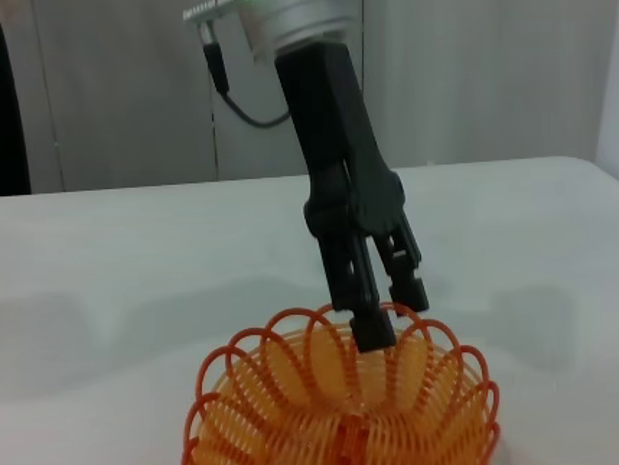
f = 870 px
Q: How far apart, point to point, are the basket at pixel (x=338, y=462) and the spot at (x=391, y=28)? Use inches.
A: The distance is about 48.6in.
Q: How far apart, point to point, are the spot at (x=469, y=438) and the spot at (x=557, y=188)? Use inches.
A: The distance is about 17.5in.
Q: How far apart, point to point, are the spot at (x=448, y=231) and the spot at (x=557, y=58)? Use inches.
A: The distance is about 15.2in.
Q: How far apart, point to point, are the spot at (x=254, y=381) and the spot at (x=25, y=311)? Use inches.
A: The distance is about 8.2in.
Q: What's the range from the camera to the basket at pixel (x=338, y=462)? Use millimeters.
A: Close to 408mm.
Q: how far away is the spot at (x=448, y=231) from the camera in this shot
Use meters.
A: Looks like 0.703m.
